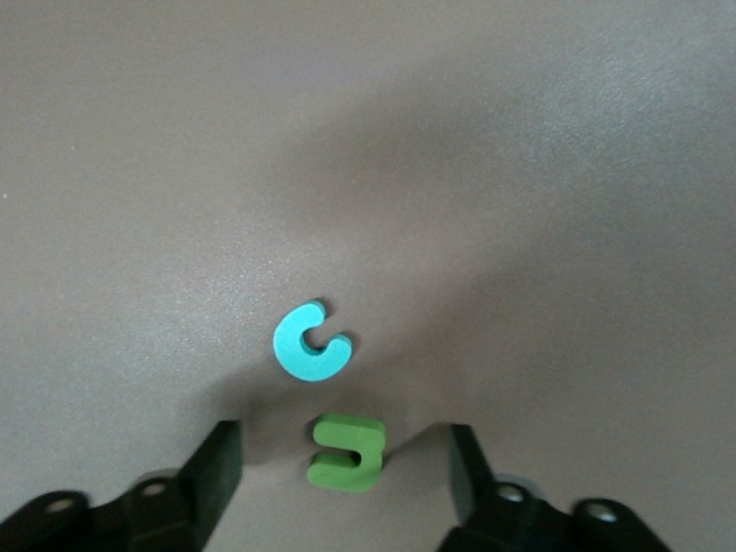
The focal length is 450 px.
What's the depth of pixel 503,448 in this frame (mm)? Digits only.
155

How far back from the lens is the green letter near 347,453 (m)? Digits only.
0.156

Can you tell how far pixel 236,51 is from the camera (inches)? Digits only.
5.8

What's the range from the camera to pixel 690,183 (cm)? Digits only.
14.6

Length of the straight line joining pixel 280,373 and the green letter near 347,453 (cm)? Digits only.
3.7

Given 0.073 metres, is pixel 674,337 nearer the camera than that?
No

